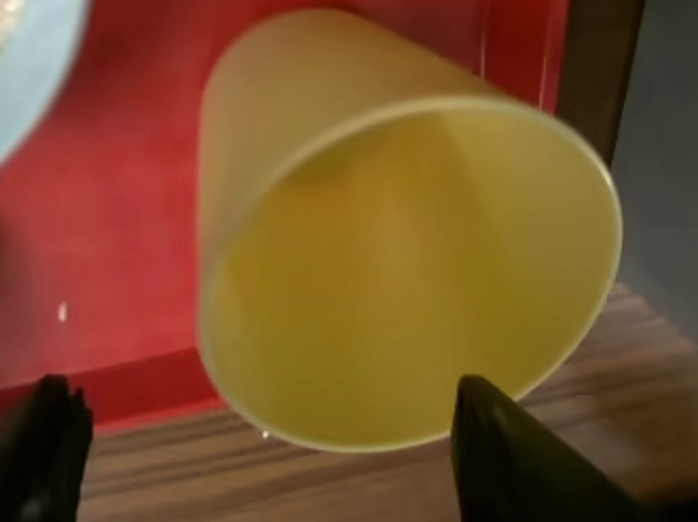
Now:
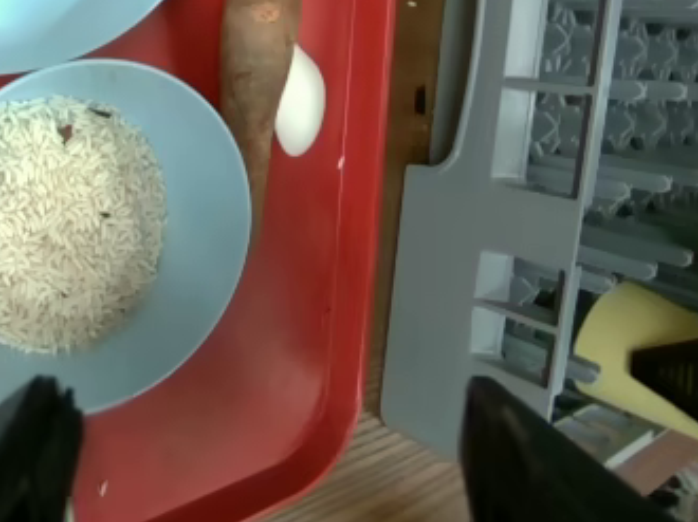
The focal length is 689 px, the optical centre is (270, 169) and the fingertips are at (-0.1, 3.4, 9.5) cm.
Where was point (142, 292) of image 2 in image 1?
[1, 29]
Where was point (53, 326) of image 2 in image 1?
out of view
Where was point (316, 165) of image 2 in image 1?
out of view
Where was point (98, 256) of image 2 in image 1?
out of view
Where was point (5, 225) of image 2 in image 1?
out of view
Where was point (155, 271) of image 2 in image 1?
out of view
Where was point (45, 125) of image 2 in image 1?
out of view
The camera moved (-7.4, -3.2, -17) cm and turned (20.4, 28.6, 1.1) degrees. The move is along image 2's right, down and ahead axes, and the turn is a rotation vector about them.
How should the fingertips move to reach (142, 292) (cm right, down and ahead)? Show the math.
Match in image 1: (1, 29)
Lens distortion: small
With the camera's turn undone = (1, 29) rotated by (-20.4, -28.6, -1.1) degrees = (-546, 288)
Disparity in x = -546 - 142 = -688 px
Pixels from centre = -546 - 270 = -816 px
Depth = (focal length * move right - pixels from centre * move ahead) / disparity = (689 * (-7.4) - (-816) * (-17)) / (-688) = (-5098.6 - 13872) / (-688) = -18970.6 / (-688) = 27.6 cm
Right of the camera = (x - centre x) * depth / focal length = (142 - 270) * 27.6 / 689 = -5.1 cm
Down from the camera = (y - centre y) * depth / focal length = (292 - 169) * 27.6 / 689 = 4.9 cm
From the fingertips = (right, down, depth) - fingertips = (-5.1, 4.9, 27.6) - (-0.1, 3.4, 9.5) = (-5.0, 1.5, 18.1) cm
If I closed now, would that point be between the fingertips? no
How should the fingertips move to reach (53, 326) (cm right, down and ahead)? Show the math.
Match in image 1: out of view, so can't triangulate
Depth ~ 24.9 cm
Right of the camera = (x - centre x) * depth / focal length = (53 - 270) * 24.9 / 689 = -7.8 cm
Down from the camera = (y - centre y) * depth / focal length = (326 - 169) * 24.9 / 689 = 5.7 cm
From the fingertips = (right, down, depth) - fingertips = (-7.8, 5.7, 24.9) - (-0.1, 3.4, 9.5) = (-7.7, 2.3, 15.4) cm
If I closed now, would that point be between the fingertips? no
